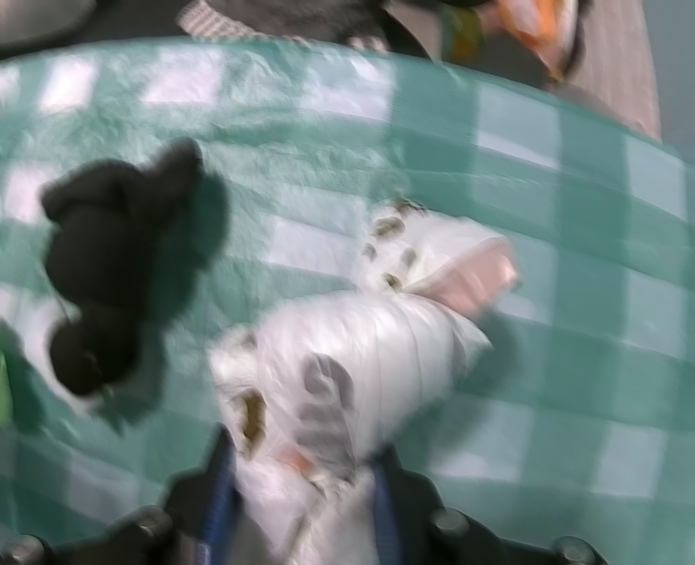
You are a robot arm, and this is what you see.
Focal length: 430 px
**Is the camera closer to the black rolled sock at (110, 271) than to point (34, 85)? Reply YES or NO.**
YES

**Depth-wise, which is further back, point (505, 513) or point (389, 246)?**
point (505, 513)

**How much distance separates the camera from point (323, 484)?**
about 3.6 in

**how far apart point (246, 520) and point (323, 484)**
about 0.8 in

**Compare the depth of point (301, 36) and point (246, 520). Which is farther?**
point (301, 36)

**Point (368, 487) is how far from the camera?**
about 3.7 in

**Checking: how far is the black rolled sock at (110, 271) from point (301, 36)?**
about 14.2 in

